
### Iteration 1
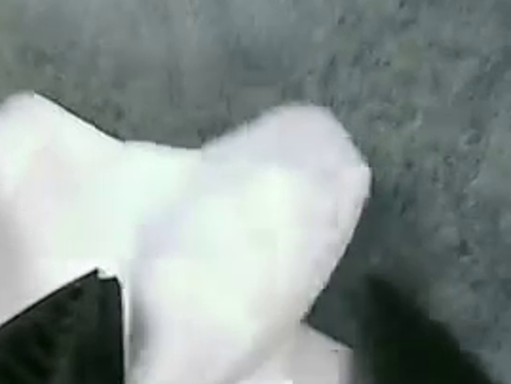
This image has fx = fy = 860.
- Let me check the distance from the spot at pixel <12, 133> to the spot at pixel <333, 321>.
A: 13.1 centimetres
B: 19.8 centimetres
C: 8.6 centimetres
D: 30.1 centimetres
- C: 8.6 centimetres

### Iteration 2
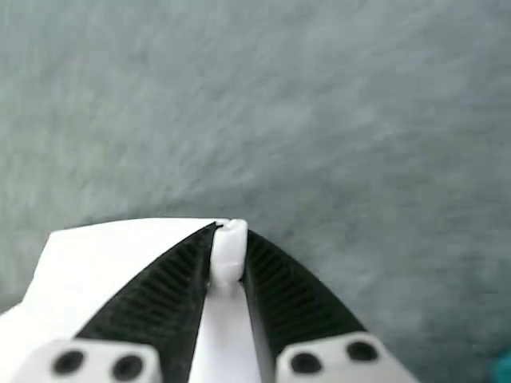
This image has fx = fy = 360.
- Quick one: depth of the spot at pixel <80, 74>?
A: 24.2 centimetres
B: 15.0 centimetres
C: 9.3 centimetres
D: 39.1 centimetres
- B: 15.0 centimetres
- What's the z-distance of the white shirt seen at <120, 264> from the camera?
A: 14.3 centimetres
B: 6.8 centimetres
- A: 14.3 centimetres

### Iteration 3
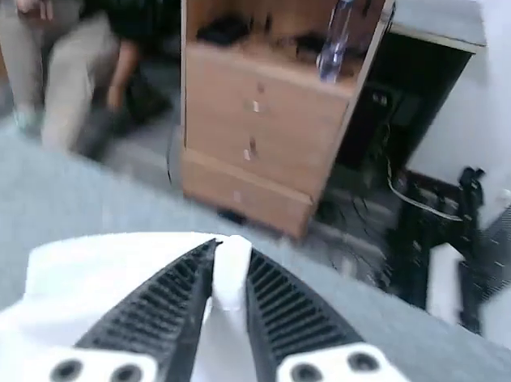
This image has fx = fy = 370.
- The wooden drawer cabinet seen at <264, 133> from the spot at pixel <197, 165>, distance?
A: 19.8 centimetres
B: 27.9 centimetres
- B: 27.9 centimetres
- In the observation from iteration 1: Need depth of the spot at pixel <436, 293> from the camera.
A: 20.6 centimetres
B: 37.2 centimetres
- A: 20.6 centimetres

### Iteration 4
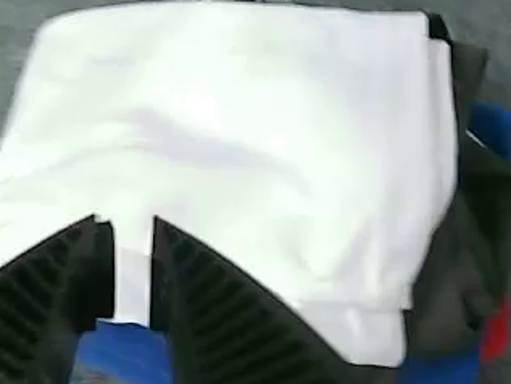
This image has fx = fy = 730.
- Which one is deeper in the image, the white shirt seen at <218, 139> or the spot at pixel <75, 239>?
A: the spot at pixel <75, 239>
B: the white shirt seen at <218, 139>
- B: the white shirt seen at <218, 139>
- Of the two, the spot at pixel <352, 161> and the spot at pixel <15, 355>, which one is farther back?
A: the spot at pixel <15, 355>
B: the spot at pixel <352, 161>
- B: the spot at pixel <352, 161>
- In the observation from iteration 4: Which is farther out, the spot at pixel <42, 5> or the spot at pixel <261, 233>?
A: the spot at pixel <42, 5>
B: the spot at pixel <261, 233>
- A: the spot at pixel <42, 5>
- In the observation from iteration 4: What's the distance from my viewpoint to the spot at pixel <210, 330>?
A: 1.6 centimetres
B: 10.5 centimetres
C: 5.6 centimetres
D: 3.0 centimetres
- B: 10.5 centimetres

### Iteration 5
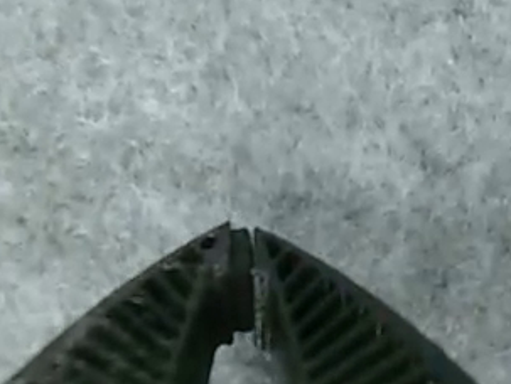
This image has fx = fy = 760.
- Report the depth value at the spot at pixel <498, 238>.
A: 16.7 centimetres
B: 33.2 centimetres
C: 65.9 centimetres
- A: 16.7 centimetres
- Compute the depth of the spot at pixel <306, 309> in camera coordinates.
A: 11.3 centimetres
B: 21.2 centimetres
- A: 11.3 centimetres
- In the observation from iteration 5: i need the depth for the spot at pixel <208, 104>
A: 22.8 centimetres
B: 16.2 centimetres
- B: 16.2 centimetres
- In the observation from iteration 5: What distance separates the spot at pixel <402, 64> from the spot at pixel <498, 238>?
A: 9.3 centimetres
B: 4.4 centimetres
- B: 4.4 centimetres
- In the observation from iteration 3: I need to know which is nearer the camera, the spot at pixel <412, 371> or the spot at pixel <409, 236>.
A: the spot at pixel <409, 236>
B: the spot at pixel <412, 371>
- B: the spot at pixel <412, 371>
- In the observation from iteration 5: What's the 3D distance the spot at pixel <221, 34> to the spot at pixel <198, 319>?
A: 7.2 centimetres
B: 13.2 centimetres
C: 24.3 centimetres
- A: 7.2 centimetres
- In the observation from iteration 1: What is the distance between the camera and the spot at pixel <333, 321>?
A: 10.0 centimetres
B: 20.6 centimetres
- B: 20.6 centimetres
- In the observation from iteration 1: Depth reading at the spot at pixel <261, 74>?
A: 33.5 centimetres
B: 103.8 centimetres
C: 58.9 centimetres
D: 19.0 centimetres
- D: 19.0 centimetres
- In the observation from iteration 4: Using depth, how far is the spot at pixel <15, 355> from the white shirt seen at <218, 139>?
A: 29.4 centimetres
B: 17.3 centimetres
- B: 17.3 centimetres
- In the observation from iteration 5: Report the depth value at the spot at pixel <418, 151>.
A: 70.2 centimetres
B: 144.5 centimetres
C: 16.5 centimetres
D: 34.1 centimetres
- C: 16.5 centimetres
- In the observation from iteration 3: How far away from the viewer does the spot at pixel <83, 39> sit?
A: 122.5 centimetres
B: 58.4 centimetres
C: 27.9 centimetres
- A: 122.5 centimetres
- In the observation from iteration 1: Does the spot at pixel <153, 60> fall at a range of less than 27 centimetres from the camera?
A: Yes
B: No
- A: Yes
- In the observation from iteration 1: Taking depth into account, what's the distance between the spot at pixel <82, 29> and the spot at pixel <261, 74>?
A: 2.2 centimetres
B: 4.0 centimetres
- B: 4.0 centimetres
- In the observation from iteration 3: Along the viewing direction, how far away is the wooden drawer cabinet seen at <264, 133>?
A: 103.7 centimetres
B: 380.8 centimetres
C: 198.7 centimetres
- A: 103.7 centimetres
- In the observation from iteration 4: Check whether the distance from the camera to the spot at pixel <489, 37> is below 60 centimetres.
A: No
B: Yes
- B: Yes
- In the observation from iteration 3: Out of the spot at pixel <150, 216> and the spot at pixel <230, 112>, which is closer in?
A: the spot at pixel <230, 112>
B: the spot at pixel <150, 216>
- B: the spot at pixel <150, 216>
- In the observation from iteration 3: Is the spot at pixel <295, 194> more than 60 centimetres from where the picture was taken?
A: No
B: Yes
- B: Yes
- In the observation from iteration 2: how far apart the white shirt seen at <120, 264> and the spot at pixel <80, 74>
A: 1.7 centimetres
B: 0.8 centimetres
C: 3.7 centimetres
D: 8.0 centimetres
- D: 8.0 centimetres
